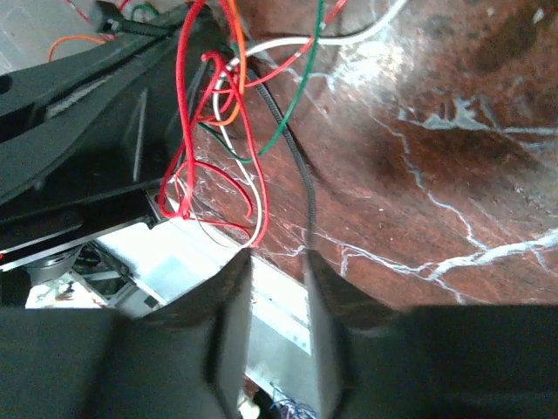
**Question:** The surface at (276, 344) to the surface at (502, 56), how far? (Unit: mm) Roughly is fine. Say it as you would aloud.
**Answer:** Three hundred seventy-three millimetres

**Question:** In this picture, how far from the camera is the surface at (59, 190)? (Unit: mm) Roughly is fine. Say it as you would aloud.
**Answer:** One hundred thirty-seven millimetres

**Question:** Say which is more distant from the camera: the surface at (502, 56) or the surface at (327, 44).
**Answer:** The surface at (327, 44)

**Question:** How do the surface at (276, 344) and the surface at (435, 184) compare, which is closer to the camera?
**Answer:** The surface at (435, 184)

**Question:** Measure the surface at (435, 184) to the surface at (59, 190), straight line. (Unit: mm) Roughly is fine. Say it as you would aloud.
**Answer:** One hundred forty-nine millimetres

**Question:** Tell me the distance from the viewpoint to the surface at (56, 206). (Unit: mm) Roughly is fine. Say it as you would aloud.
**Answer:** One hundred thirty-five millimetres

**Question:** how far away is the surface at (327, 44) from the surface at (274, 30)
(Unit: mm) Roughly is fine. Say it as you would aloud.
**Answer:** Twenty-four millimetres

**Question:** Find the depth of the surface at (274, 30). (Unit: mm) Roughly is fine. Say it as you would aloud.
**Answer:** One hundred thirty-one millimetres

